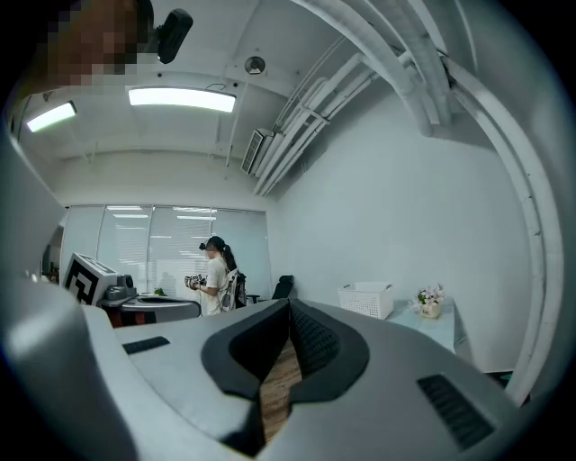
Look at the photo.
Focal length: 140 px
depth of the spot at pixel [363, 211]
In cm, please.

The spot at pixel [363, 211] sits about 126.5 centimetres away.

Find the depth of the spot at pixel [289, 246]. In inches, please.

The camera is 98.9 inches from the spot at pixel [289, 246].

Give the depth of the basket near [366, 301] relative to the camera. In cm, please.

About 73.9 centimetres.

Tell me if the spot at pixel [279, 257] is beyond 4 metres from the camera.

no

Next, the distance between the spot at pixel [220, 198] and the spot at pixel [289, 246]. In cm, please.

It comes to 162.8 centimetres.

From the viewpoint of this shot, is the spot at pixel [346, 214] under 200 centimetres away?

yes

